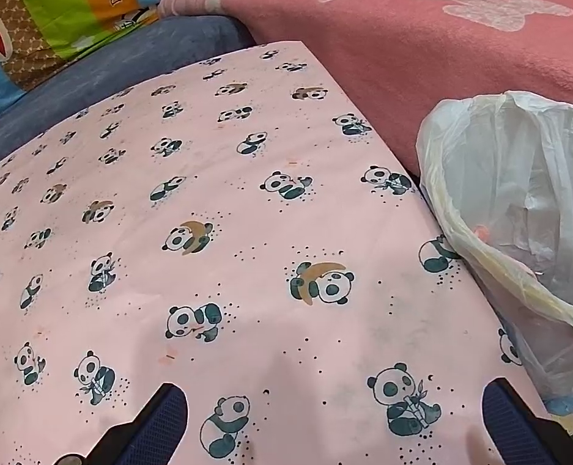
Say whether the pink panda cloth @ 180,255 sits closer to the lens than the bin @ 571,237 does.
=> yes
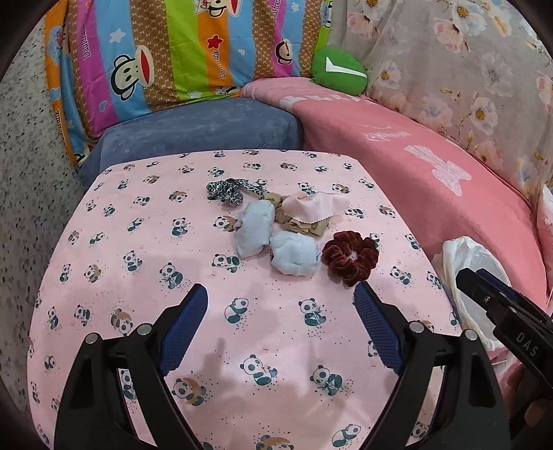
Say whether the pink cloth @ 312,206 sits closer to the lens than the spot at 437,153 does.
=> yes
